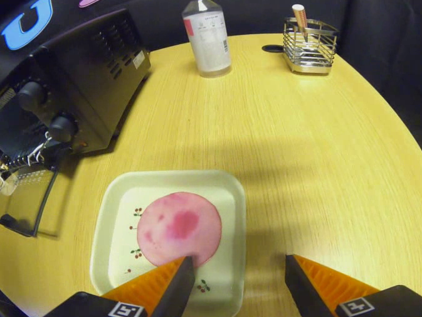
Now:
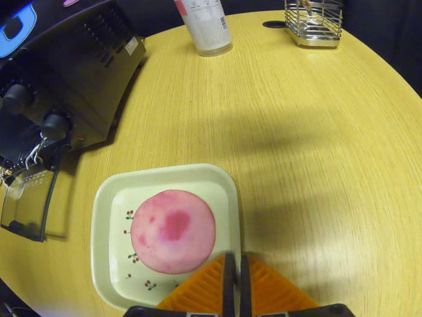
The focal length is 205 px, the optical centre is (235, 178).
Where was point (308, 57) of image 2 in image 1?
[300, 83]
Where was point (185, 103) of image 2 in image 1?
[184, 120]
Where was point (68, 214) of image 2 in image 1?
[62, 214]
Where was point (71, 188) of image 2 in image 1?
[67, 190]
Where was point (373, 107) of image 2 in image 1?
[356, 132]
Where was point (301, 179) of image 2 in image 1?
[283, 195]
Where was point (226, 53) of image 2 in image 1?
[225, 76]
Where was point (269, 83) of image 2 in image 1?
[262, 108]
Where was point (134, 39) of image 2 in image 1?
[141, 53]
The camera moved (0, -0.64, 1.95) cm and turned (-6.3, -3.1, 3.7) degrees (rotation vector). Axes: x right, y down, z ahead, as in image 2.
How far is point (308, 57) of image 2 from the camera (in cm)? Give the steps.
In image 1: (300, 83)
Lens distortion: too large to triangulate
Depth by eye ≈ 22.4 cm
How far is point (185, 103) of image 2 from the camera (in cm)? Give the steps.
In image 1: (184, 120)
Lens distortion: too large to triangulate
Depth by eye ≈ 23.1 cm
